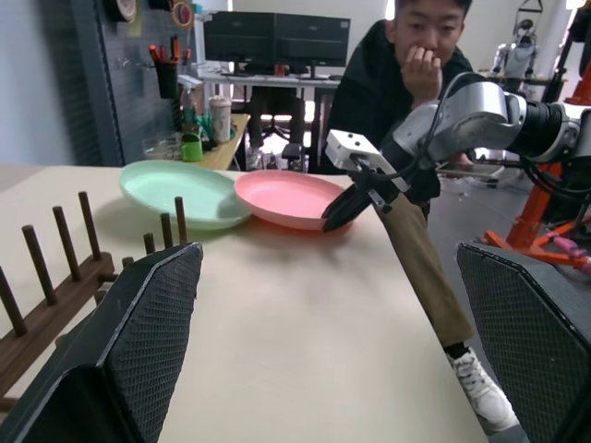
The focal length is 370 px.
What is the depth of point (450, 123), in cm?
40.5
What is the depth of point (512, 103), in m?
0.40
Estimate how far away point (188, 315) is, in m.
0.09
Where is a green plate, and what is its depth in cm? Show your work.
Position in the image: (218, 200)
Edges: (122, 171), (248, 215)
Apparent span = sqrt((248 - 122)^2 + (215 - 171)^2) = 133 px
True span: about 20.4 cm
Depth = focal length * true span / apparent span = 370 * 20.4 / 133 = 56.8 cm
